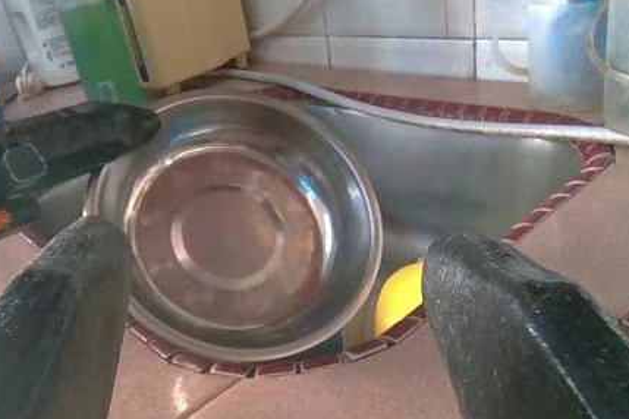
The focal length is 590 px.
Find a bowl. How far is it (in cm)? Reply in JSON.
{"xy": [245, 207], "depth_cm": 31.4}
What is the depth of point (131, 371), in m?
0.277
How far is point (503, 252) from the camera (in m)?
0.087
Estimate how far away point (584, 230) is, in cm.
30.0
